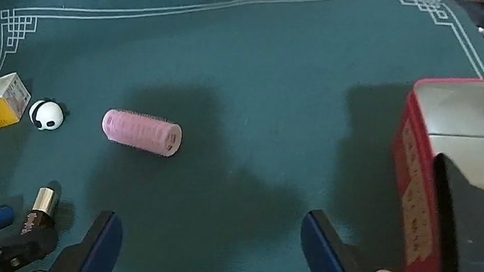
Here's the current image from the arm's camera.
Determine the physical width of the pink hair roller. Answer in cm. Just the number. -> 2.8
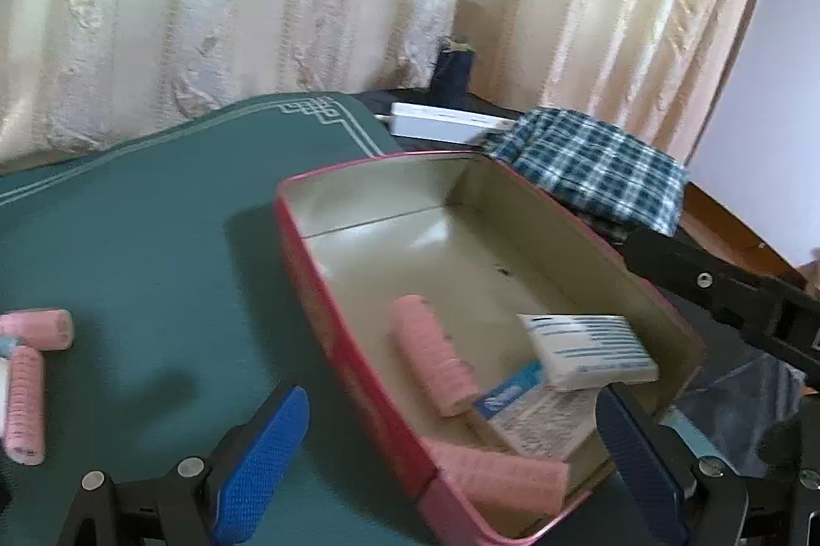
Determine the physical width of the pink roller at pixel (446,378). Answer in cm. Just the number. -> 2.3
